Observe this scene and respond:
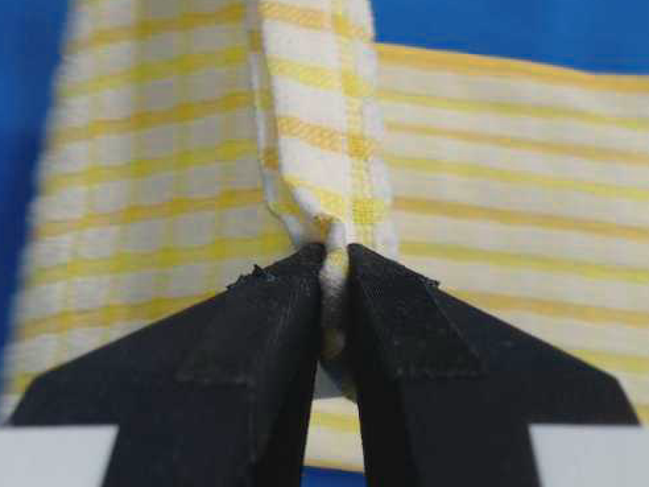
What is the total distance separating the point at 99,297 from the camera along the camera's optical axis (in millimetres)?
238

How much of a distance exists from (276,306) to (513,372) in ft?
0.115

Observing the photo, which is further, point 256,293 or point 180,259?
point 180,259

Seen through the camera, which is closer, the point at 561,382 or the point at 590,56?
the point at 561,382

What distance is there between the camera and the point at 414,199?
256 mm

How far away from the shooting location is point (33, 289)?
0.788 ft

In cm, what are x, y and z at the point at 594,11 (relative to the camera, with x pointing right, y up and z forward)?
(9.2, 7.9, 28.4)

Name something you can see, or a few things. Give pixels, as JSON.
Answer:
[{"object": "towel", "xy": [317, 100]}]

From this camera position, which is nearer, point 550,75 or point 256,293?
point 256,293

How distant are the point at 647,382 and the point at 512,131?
86 mm

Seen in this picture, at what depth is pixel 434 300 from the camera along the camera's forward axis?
0.359ft

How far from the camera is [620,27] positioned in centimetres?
28.3

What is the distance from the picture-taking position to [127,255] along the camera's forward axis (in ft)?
0.794

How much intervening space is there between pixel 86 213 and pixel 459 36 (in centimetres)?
13.3

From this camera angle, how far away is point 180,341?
9.2cm

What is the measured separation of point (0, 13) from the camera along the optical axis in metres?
0.271

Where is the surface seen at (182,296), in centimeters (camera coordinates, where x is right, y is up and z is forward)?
(-4.0, -1.5, 23.6)

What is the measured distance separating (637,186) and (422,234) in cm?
7.1
